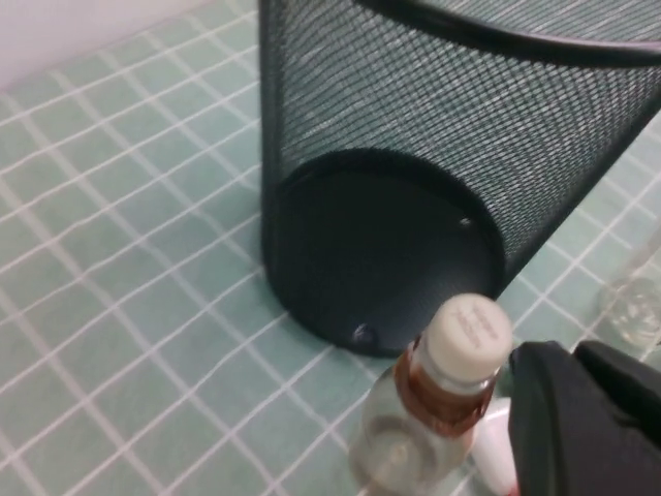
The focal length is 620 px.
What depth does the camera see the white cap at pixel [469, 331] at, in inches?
~9.7 in.
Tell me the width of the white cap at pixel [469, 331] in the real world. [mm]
~31 mm.
